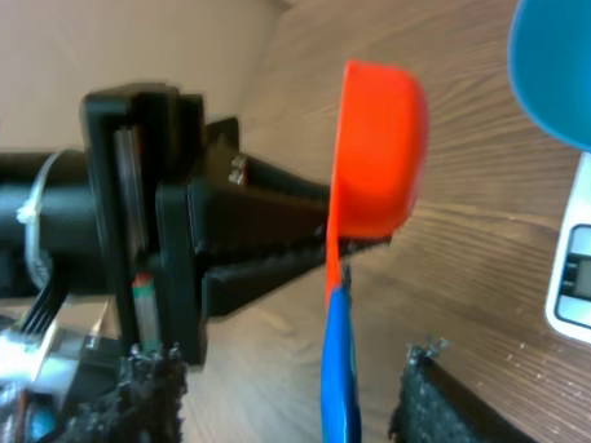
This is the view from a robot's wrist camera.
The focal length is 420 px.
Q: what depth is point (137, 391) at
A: 7.0 centimeters
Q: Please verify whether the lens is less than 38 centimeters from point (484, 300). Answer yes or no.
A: yes
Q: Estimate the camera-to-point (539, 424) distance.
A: 23.7 centimeters
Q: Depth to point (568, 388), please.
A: 23.2 centimeters
